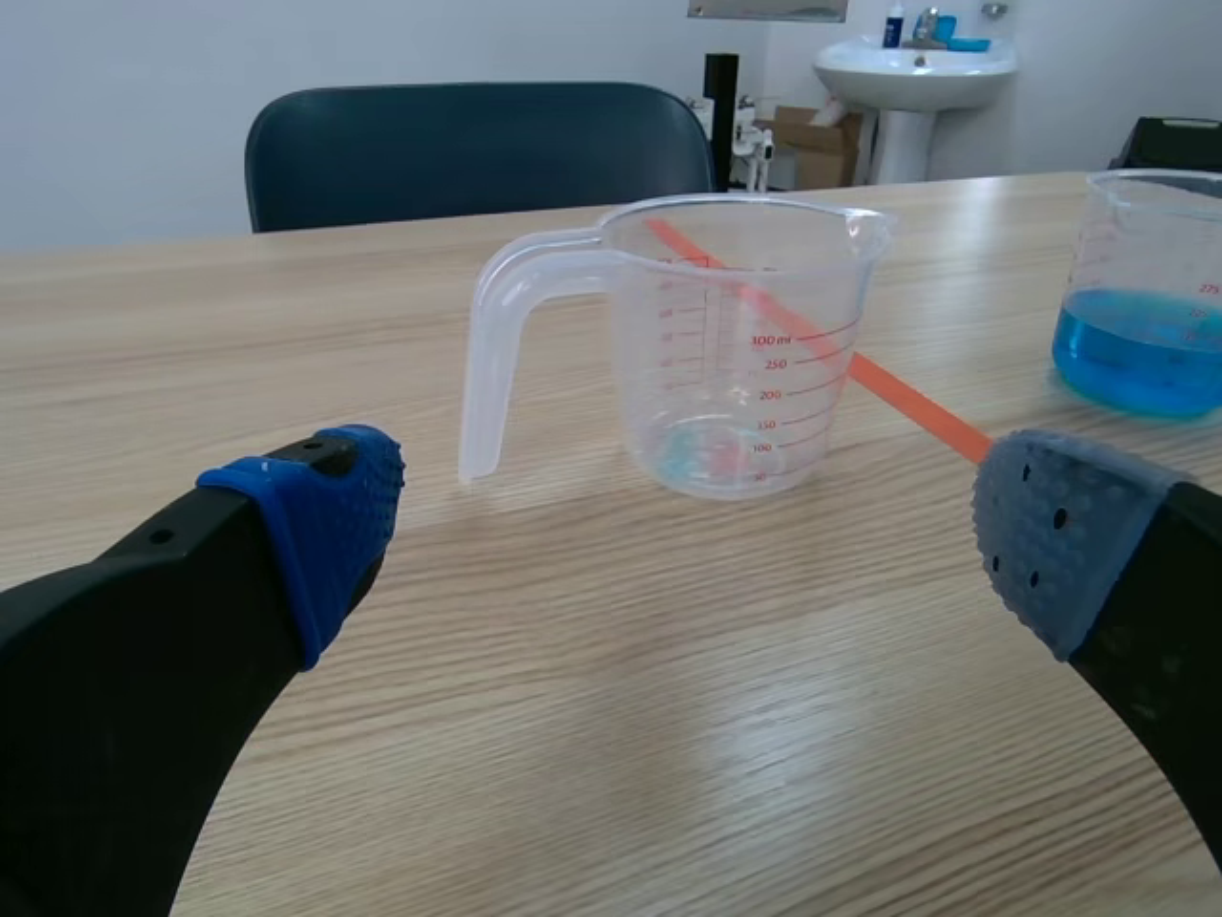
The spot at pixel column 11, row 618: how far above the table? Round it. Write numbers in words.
Eleven centimetres

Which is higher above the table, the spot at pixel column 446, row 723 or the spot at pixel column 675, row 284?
The spot at pixel column 675, row 284

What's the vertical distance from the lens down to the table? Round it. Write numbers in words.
Sixteen centimetres

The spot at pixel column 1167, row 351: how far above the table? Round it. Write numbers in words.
Four centimetres

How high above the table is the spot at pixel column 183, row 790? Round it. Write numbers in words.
Nine centimetres

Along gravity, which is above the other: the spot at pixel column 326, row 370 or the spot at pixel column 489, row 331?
The spot at pixel column 489, row 331

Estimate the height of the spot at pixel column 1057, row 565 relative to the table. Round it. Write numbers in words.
Ten centimetres

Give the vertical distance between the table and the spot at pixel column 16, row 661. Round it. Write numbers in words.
Eleven centimetres

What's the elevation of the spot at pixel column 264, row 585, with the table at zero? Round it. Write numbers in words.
Ten centimetres

